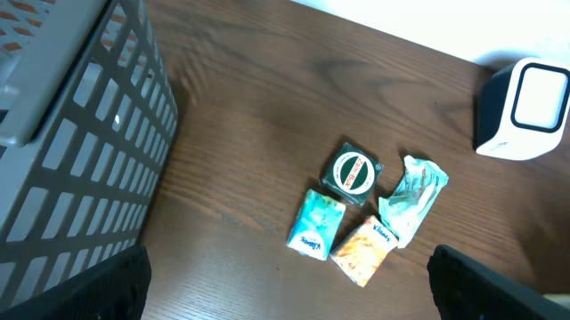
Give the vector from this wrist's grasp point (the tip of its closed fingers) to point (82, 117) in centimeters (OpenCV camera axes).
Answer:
(-11.1, -5.7, 6.1)

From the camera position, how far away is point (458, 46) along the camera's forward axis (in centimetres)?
44.7

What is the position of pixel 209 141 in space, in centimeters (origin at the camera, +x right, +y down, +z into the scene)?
(-10.6, -2.5, 39.5)

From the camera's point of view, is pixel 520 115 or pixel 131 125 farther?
pixel 520 115

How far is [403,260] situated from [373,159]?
0.140 m

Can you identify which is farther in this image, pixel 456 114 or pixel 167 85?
pixel 456 114

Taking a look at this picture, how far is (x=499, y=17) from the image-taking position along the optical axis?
0.380 meters

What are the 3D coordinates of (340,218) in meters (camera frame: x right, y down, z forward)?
(0.066, 0.072, 0.358)

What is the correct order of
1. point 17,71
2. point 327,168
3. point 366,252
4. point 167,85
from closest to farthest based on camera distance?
1. point 17,71
2. point 167,85
3. point 366,252
4. point 327,168

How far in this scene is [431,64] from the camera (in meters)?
0.459

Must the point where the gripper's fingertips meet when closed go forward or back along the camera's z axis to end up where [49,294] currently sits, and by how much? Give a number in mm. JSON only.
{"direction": "back", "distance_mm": 29}

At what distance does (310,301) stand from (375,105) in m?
0.289

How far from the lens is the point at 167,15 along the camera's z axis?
43.2cm

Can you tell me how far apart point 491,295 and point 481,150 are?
433 millimetres

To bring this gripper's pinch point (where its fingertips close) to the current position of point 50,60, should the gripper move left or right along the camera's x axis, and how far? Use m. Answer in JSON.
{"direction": "left", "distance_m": 0.102}

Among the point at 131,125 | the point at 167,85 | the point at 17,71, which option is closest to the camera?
the point at 17,71

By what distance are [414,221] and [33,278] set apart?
36.2 cm

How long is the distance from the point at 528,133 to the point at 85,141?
48.1 centimetres

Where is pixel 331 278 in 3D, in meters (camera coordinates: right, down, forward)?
(0.057, 0.152, 0.371)

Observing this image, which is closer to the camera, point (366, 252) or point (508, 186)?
point (366, 252)

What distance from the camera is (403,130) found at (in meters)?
0.429

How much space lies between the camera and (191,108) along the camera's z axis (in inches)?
15.86

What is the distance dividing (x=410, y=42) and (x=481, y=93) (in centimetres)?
13.7

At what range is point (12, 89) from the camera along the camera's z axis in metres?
0.119

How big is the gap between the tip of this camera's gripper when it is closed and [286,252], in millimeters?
290

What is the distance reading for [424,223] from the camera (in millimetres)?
400

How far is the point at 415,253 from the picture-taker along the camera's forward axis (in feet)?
1.278
